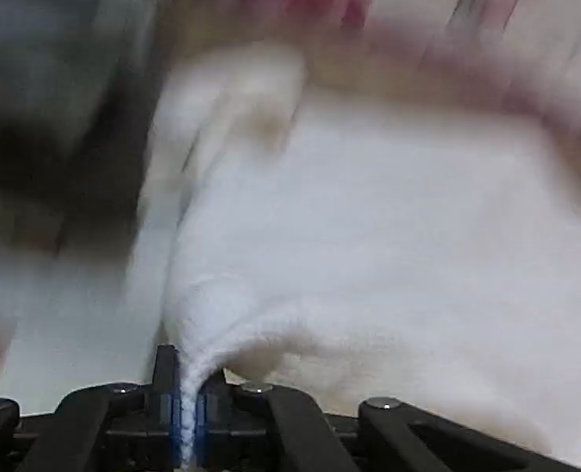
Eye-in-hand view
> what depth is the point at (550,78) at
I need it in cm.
67.3 centimeters.
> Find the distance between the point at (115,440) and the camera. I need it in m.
0.090 meters.
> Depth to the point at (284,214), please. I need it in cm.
50.4 centimeters.
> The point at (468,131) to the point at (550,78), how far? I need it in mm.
132 millimeters.
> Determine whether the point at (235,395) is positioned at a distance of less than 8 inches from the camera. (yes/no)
Yes.
